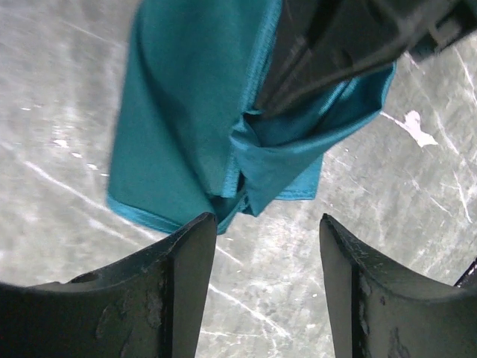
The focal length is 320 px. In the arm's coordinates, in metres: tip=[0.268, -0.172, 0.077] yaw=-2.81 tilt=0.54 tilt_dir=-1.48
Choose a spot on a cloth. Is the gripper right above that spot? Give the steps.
Cloth: at (203, 159)
Spot straight below the gripper: (260, 185)
Offset right in the picture ~ -0.033 m
Offset up in the picture ~ 0.011 m
Picture right, in the arm's axes = (cos(yaw), sin(yaw)) = (cos(-2.81), sin(-2.81)) = (-0.946, -0.326)
Picture up, in the arm's axes = (-sin(yaw), cos(yaw)) = (0.326, -0.946)
Move = offset right * picture right + offset up * picture up = -0.033 * (-0.946, -0.326) + 0.011 * (0.326, -0.946) = (0.035, 0.000) m
Goal = tip + move = (0.268, -0.172) + (0.035, 0.000) = (0.303, -0.172) m
Length of the move = sqrt(0.035**2 + 0.000**2) = 0.035 m
Lined up (within 0.02 m)? 0.035 >= 0.02, so no
